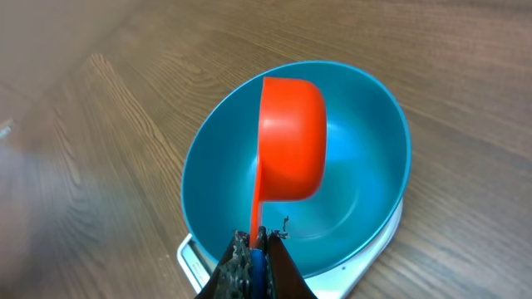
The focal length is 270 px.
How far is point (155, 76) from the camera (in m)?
0.54
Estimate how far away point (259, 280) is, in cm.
7.2
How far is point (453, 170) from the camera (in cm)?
23.1
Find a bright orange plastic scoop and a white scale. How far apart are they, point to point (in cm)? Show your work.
Bright orange plastic scoop: at (293, 117), depth: about 11.0 cm
White scale: at (331, 285), depth: about 20.6 cm
Gap in the image plane: about 12.4 cm
Depth gap = 20.6 - 11.0 = 9.6 cm
Distance = sqrt(gap in the image plane^2 + depth gap^2) = sqrt(12.4^2 + 9.6^2) = 15.7 cm
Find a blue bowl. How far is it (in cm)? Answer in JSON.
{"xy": [338, 219], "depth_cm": 21.1}
